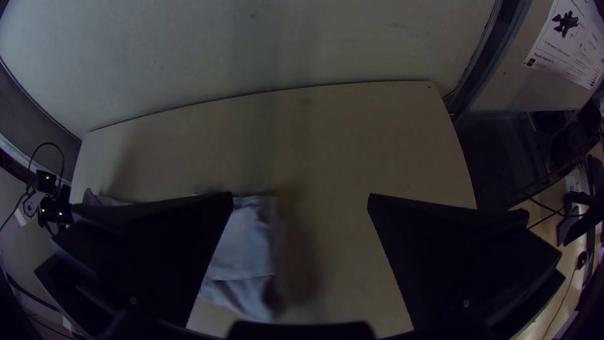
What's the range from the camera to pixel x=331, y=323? 0.254 metres or so.
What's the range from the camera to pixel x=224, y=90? 0.483 metres or so.
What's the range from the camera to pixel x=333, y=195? 0.354 metres or so.
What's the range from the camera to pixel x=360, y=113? 0.420 metres or so.
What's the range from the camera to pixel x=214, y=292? 0.280 metres or so.
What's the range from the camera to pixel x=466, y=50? 0.357 metres or so.
